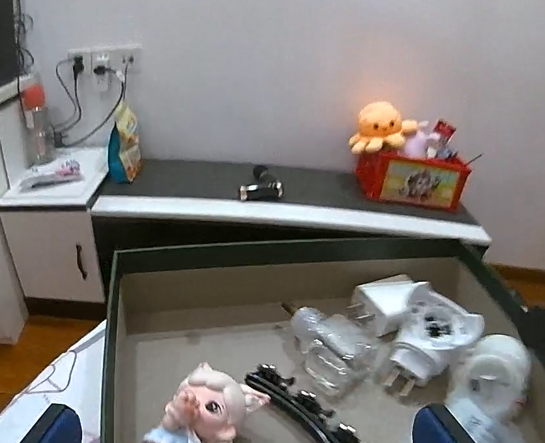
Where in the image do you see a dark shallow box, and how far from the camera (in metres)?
[110,358], 0.184 metres

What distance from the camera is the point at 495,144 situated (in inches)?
53.76

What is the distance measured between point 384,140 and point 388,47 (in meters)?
0.335

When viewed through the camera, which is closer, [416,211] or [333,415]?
[333,415]

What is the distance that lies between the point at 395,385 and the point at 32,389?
242mm

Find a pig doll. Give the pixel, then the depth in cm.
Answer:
(198, 430), 17.1 cm

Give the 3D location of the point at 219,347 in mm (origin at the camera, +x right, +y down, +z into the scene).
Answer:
(-35, 84, 258)

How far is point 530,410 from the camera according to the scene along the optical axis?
0.729 ft

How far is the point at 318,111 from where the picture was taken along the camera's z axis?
1292 millimetres

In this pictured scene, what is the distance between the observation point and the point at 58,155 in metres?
1.188

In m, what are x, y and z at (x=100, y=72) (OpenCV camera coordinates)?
(-0.532, -0.498, 1.150)

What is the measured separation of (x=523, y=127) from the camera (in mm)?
1328

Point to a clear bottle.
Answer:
(328,348)

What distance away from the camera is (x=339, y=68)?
1.226 meters

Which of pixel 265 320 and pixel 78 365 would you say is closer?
pixel 78 365

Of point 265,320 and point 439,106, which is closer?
point 265,320

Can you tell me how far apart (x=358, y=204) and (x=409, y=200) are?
18.4cm

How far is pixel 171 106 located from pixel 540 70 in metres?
1.354

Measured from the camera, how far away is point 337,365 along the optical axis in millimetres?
240

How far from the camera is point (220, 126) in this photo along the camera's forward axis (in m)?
1.299
